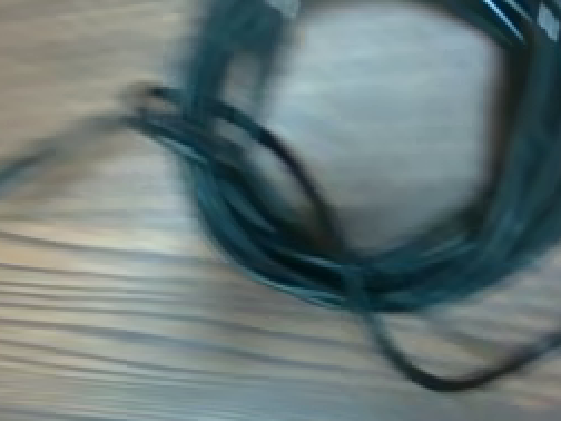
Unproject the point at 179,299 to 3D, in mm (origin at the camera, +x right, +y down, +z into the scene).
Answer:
(-38, 33, 264)

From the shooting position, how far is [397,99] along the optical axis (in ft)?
0.84

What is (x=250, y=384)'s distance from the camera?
263 millimetres

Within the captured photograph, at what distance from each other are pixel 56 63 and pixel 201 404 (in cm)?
13.8

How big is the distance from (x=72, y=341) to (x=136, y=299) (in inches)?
1.21

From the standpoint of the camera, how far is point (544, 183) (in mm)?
232

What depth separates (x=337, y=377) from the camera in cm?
26.1

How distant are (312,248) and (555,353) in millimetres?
89

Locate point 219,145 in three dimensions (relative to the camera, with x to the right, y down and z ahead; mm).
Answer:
(-22, -23, 255)

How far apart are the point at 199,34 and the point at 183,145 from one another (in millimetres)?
41

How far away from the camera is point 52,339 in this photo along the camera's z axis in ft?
0.88

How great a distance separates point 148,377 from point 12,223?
7.8 centimetres

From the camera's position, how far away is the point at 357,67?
25.7cm

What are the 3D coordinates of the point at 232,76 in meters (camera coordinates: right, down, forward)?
(-0.018, -0.047, 0.259)

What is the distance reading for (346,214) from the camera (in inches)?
10.19

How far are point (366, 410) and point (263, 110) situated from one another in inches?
4.45

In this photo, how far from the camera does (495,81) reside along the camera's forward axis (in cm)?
25.4

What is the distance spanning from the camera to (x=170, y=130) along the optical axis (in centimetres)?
25.6
